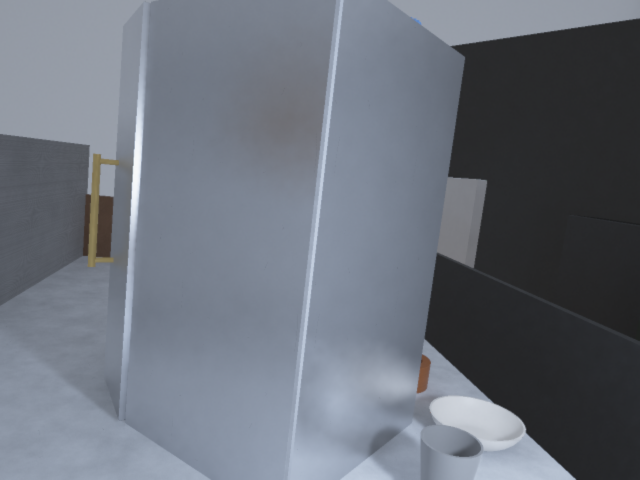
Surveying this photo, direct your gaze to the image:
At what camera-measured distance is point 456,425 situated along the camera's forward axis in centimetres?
78.0

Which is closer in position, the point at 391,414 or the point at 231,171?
the point at 231,171

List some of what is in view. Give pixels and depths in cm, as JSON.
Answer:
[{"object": "bowl", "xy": [479, 420], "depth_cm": 79.3}]

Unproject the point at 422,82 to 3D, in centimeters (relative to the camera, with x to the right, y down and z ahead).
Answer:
(12.7, -19.5, 61.2)

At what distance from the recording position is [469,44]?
422.0cm

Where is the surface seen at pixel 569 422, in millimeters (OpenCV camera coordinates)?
(506, 370, 1001)

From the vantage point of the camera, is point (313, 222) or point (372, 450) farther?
point (372, 450)

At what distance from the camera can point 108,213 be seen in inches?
66.93

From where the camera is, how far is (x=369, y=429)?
658 millimetres

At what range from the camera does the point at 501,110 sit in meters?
3.994

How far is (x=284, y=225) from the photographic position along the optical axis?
0.502m

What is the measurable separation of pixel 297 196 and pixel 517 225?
12.306ft

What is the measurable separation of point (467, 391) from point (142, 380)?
23.10 inches

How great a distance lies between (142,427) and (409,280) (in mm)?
412

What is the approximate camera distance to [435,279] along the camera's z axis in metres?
1.699

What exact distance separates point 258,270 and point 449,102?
0.370 m

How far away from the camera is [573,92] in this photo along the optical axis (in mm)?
3565

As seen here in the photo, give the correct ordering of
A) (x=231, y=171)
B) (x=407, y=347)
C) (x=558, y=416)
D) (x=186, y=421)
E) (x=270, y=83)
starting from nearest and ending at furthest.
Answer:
1. (x=270, y=83)
2. (x=231, y=171)
3. (x=186, y=421)
4. (x=407, y=347)
5. (x=558, y=416)
